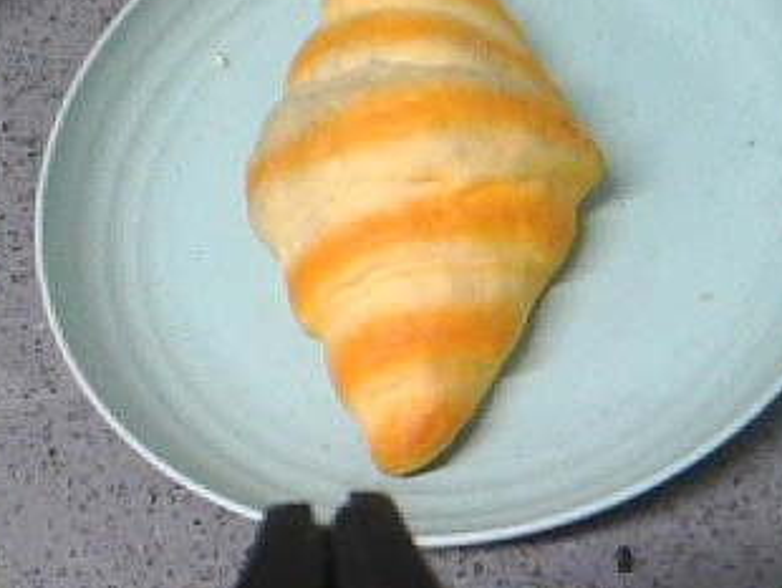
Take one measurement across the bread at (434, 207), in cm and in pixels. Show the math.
Physical span ≈ 7.6 cm
Edge pixels: (270, 114), (550, 274)
Span in the image = √((550 - 270)² + (274 - 114)²) = 322 px
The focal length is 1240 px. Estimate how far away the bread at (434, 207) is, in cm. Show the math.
Depth = focal length · physical span / span in the image = 1240 · 7.6 / 322 = 29.3 cm
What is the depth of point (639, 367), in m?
0.281
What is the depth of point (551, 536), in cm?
26.9
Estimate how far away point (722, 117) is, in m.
0.311
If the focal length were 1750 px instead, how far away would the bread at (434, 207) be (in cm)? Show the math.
Depth = focal length · physical span / span in the image = 1750 · 7.6 / 322 = 41.3 cm
